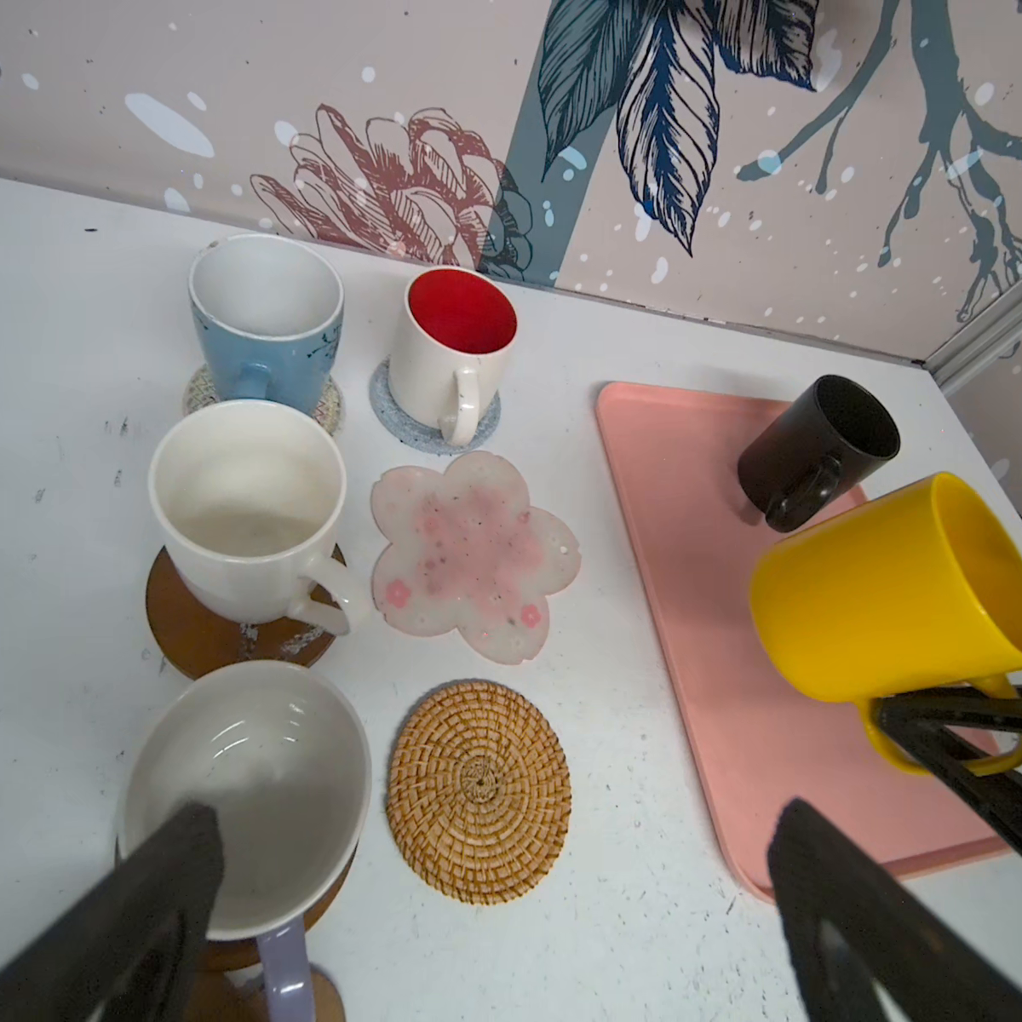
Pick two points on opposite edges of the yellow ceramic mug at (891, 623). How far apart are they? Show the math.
Real size ≈ 11.6 cm
Edge pixels: (809, 696), (1003, 526)
Size in the image = √((1003 - 809)² + (696 - 526)²) = 258 px
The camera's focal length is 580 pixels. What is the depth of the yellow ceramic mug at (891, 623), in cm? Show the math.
Depth = focal length · real size / size in the image = 580 · 11.6 / 258 = 26.1 cm
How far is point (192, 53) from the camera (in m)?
0.43
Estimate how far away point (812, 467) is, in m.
0.45
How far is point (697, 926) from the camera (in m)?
0.32
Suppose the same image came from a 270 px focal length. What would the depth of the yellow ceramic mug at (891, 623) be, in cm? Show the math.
Depth = focal length · real size / size in the image = 270 · 11.6 / 258 = 12.1 cm
